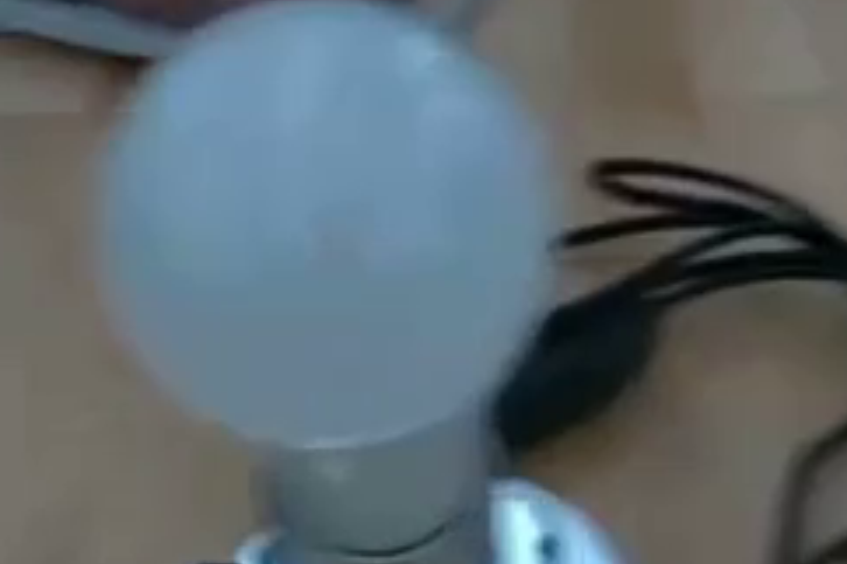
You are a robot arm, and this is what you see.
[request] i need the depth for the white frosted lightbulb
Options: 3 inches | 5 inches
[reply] 5 inches
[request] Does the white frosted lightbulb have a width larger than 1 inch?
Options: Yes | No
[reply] Yes
